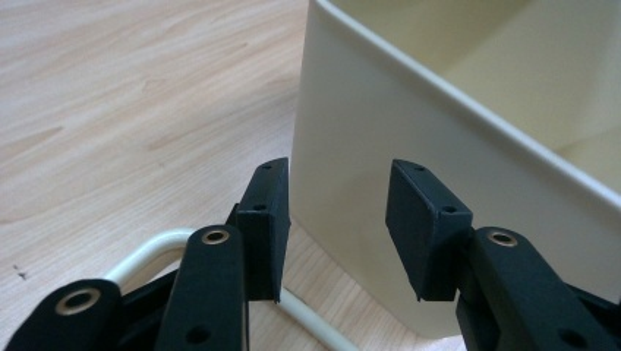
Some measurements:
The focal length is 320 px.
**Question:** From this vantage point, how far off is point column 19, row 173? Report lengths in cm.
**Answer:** 20.2

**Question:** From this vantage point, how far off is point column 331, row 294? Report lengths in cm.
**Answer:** 19.2

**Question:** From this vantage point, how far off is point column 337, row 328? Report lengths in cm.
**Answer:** 18.2

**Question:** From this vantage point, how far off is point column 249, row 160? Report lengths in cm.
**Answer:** 23.8

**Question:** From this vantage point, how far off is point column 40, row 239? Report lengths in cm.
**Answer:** 18.2

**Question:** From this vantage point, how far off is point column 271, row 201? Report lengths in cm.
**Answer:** 7.9

